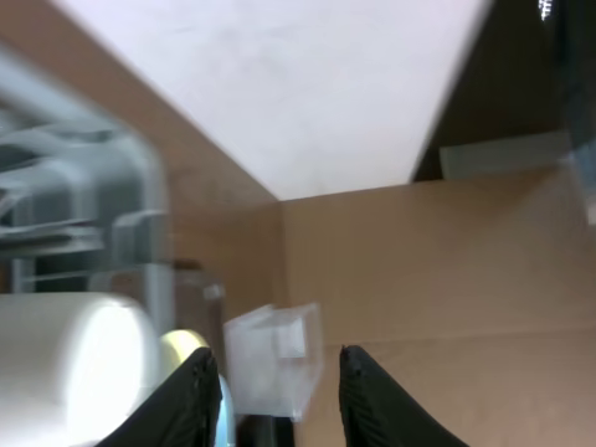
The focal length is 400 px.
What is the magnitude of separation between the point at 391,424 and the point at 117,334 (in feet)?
0.46

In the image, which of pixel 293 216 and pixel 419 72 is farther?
pixel 293 216

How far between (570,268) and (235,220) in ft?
2.86

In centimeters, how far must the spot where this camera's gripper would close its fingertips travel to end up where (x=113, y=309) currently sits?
10.1

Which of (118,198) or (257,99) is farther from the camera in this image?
(257,99)

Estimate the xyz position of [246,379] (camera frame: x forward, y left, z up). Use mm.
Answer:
(558, 73, -217)

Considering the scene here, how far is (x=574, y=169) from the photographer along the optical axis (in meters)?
1.07

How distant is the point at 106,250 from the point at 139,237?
0.02 metres

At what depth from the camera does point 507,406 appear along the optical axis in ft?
3.44

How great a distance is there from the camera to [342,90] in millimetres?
529

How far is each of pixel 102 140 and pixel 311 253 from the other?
96.6cm

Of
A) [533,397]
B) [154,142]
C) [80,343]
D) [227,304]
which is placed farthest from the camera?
[533,397]

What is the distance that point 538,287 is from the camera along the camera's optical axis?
3.464ft

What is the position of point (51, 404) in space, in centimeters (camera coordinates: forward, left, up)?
(13.2, 8.5, -6.2)

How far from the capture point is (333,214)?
1.15 m

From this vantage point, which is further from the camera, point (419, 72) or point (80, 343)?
point (419, 72)

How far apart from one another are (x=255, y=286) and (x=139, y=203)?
1.892 ft

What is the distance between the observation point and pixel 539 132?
3.692 ft

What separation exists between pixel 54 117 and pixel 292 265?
3.291 feet

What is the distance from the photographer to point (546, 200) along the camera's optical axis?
1.07m

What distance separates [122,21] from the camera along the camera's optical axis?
34.0 cm

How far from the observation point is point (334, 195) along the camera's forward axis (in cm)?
115.6

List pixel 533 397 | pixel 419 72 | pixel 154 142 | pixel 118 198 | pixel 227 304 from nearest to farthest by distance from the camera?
pixel 118 198 < pixel 154 142 < pixel 419 72 < pixel 227 304 < pixel 533 397

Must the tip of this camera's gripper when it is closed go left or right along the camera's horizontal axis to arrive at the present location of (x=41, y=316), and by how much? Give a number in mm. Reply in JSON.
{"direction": "left", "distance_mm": 90}

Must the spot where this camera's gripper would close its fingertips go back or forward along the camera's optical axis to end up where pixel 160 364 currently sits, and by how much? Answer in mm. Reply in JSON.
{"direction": "forward", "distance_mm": 123}

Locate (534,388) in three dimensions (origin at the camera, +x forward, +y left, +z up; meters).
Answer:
(1.041, -0.592, -0.414)

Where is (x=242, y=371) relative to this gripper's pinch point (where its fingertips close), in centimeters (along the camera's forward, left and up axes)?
(46.6, 7.1, -17.4)
